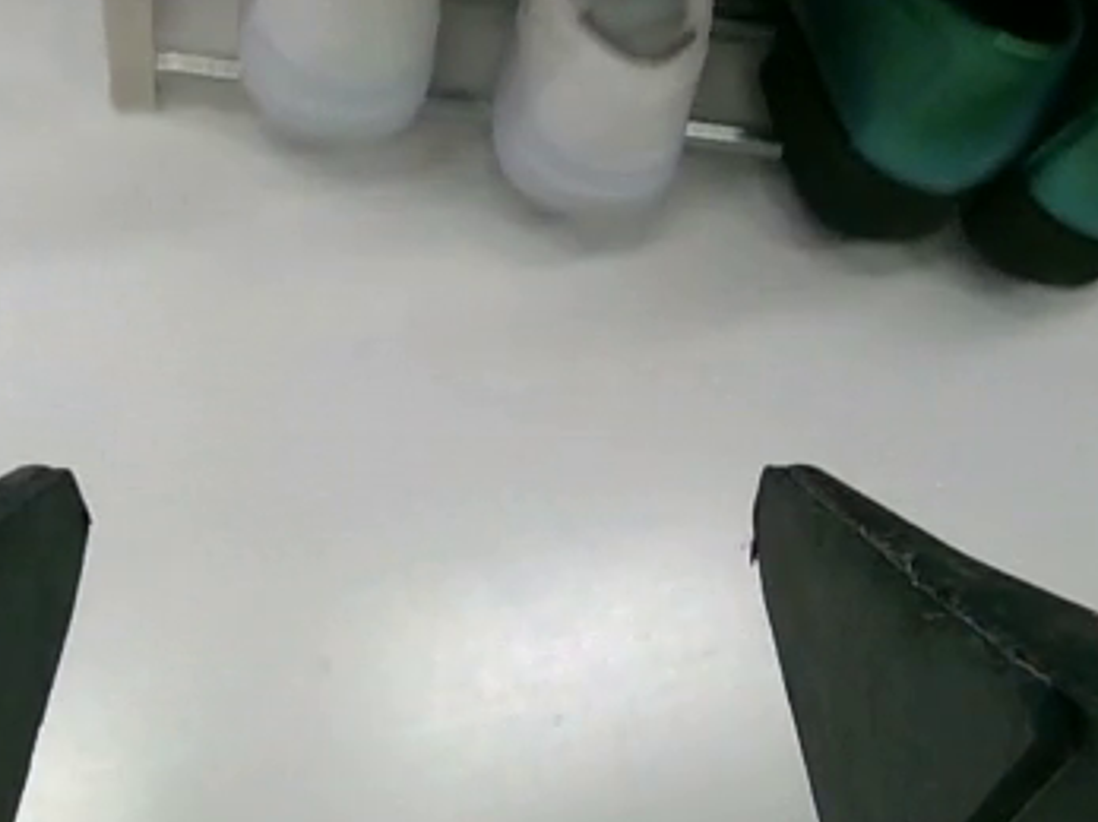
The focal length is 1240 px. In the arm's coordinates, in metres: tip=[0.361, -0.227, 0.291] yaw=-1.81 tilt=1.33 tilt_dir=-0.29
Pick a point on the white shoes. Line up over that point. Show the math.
White shoes: pixel (590, 102)
Spot straight below the gripper: (254, 762)
Error right in the image ≈ 0.090 m
Error up in the image ≈ 0.200 m
Image right, in the arm's axes = (cos(yaw), sin(yaw)) = (cos(-1.81), sin(-1.81)) = (-0.237, -0.972)
Image up, in the arm's axes = (-sin(yaw), cos(yaw)) = (0.972, -0.237)
Move = error right × image right + error up × image up = 0.090 × (-0.237, -0.972) + 0.200 × (0.972, -0.237) = (0.173, -0.135) m
Goal = tip + move = (0.361, -0.227) + (0.173, -0.135) = (0.534, -0.362) m
Distance to move = √(0.173² + (-0.135)²) = 0.219 m
Lined up before the move (within 0.02 m)? 0.219 ≥ 0.02, so no
